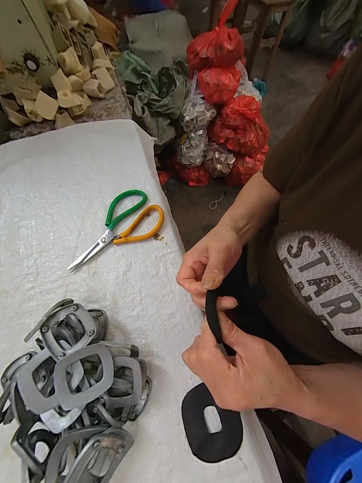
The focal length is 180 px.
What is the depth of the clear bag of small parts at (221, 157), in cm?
112.0
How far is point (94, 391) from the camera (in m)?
0.209
